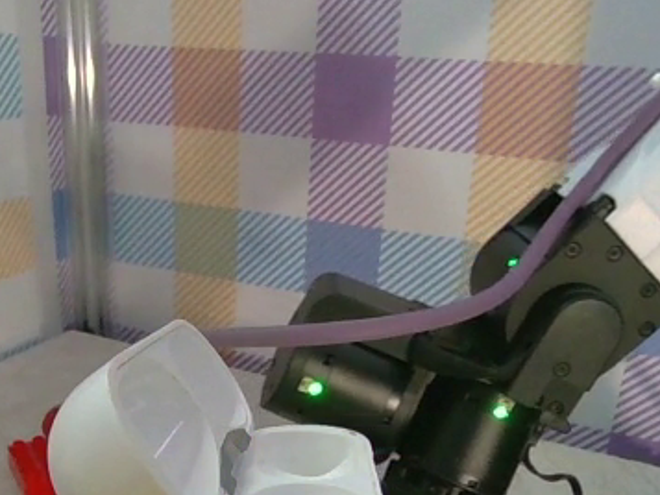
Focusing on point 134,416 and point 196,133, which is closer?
point 134,416

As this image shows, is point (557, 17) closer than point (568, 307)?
No

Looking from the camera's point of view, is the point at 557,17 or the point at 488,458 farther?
the point at 557,17

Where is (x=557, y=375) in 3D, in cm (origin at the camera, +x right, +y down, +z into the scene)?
(9.2, 5.2, 29.5)

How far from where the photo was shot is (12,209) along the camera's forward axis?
0.816 metres

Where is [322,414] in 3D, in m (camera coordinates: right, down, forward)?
(-0.003, 0.072, 0.309)

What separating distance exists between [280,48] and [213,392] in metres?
0.736

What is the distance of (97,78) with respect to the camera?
2.875ft

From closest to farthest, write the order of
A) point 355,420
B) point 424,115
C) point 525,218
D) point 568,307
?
point 568,307 < point 355,420 < point 525,218 < point 424,115

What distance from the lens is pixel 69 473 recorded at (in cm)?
6.9

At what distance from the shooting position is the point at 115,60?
873mm

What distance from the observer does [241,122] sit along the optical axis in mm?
831

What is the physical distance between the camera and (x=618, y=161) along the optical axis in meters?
0.320

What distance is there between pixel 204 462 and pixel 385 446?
0.812ft

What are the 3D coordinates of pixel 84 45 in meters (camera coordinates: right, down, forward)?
(-0.286, -0.234, 0.858)

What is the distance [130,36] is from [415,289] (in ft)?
1.442

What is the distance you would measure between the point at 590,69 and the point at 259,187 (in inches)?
14.27

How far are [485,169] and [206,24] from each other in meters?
0.345

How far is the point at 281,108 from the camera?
810 mm

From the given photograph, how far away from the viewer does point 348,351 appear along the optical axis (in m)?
0.312

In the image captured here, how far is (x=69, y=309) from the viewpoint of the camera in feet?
3.034

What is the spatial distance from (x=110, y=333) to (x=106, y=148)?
24.1 centimetres

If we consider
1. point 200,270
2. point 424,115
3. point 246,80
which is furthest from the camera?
point 200,270
